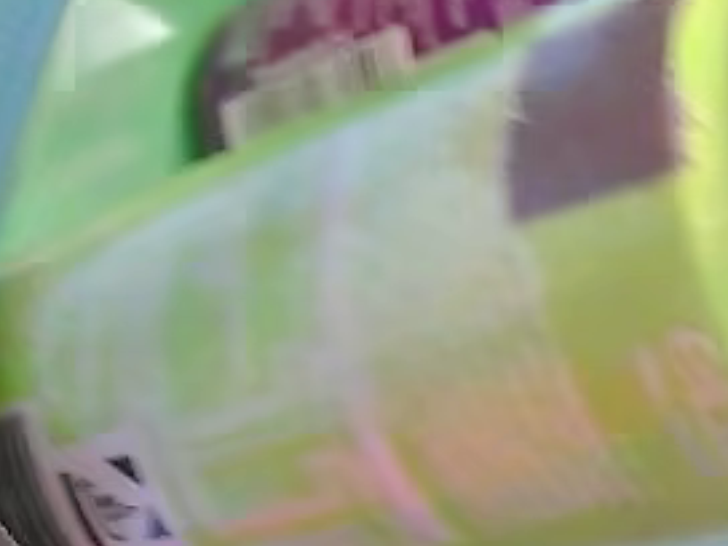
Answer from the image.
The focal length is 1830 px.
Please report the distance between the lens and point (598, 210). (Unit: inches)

Maybe 5.9 in.

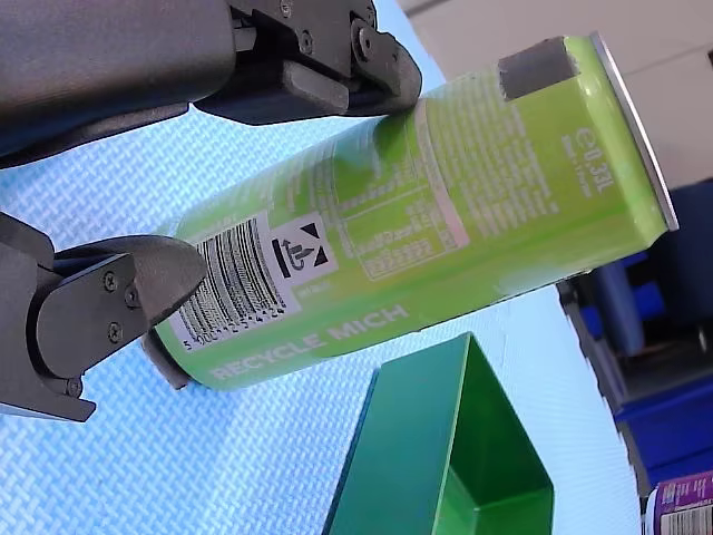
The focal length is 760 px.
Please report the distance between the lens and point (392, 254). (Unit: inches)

Maybe 6.8 in.

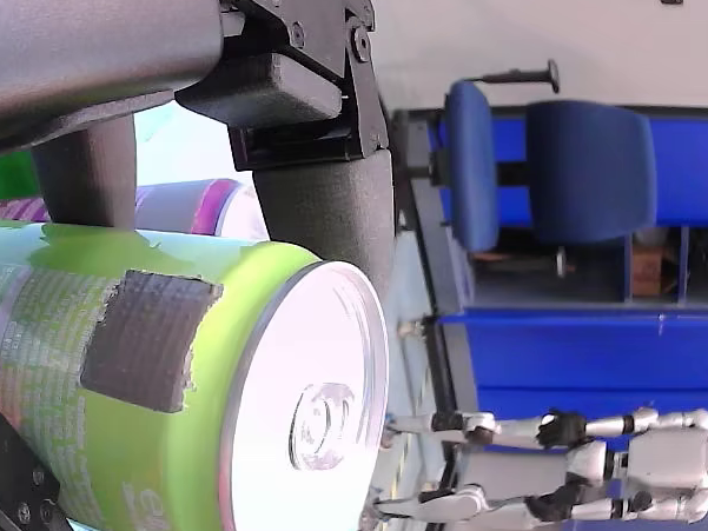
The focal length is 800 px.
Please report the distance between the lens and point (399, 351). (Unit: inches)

Maybe 104.2 in.

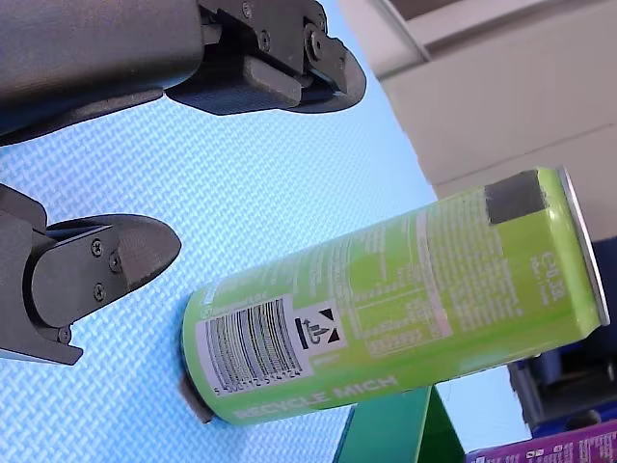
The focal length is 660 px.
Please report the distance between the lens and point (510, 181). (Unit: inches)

Maybe 7.1 in.

